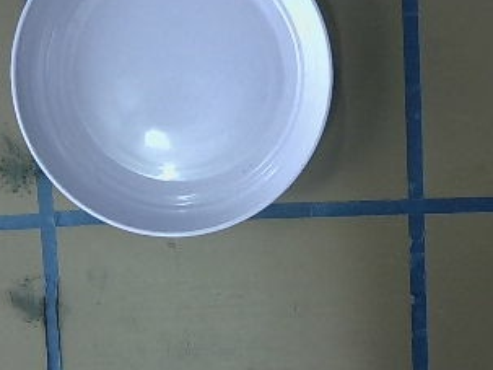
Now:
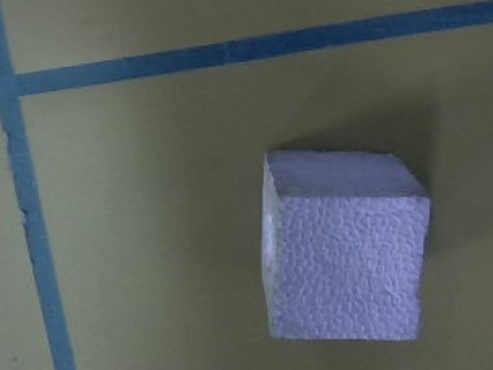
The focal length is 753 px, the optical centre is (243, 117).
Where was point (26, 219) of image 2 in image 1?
[412, 301]
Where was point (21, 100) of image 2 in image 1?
[426, 216]
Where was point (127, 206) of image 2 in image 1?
[486, 301]
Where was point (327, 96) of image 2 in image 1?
out of view
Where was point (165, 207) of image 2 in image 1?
out of view
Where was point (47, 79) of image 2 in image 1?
[445, 204]
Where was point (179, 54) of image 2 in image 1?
out of view
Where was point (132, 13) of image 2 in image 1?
out of view
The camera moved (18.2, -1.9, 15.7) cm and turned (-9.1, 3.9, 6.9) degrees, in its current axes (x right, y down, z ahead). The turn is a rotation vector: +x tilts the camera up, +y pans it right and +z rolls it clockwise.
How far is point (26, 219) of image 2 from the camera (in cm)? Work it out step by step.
Match in image 1: (412, 301)
Lens distortion: small
Corrected for the turn = (412, 301) rotated by (9.1, -3.9, -6.9) degrees = (369, 159)
Parallax in x = 369 - 26 = 343 px
Pixels from centre = 369 - 243 = 126 px
Depth = (focal length × move right - pixels from centre × move ahead) / parallax = (753 × 18.2 - 126 × 15.7) / 343 = (13704.6 - 1978.2) / 343 = 11726.4 / 343 = 34.2 cm
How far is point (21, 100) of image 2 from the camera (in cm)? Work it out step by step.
Match in image 1: (426, 216)
Lens distortion: small
Corrected for the turn = (426, 216) rotated by (9.1, -3.9, -6.9) degrees = (375, 76)
Parallax in x = 375 - 21 = 354 px
Pixels from centre = 375 - 243 = 132 px
Depth = (focal length × move right - pixels from centre × move ahead) / parallax = (753 × 18.2 - 132 × 15.7) / 354 = (13704.6 - 2072.4) / 354 = 11632.2 / 354 = 32.9 cm
